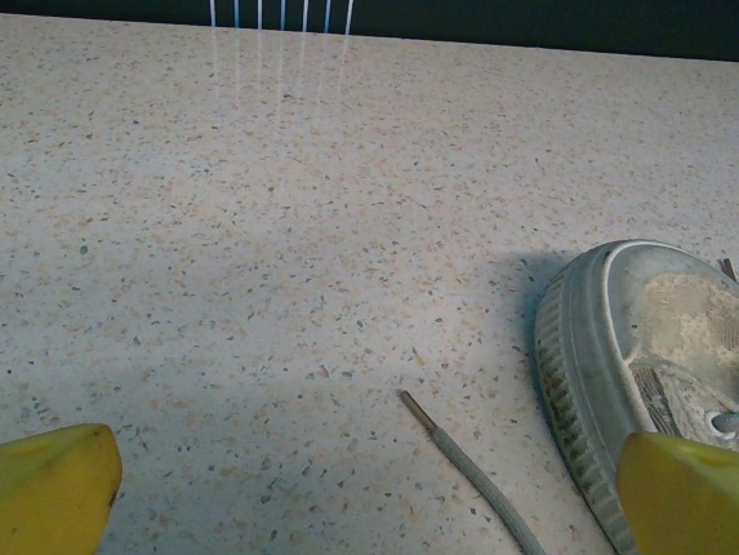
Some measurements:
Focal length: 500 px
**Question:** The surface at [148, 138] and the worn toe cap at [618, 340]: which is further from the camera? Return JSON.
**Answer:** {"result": "surface at [148, 138]"}

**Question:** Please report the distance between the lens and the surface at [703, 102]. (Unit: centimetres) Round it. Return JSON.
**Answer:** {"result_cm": 45}

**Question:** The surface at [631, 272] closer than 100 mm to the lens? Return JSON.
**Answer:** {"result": false}

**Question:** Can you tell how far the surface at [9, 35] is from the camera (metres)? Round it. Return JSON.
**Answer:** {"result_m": 0.34}

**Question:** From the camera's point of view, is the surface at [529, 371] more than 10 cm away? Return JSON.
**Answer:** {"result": true}

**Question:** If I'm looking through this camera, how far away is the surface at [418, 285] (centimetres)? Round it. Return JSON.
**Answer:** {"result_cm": 24}

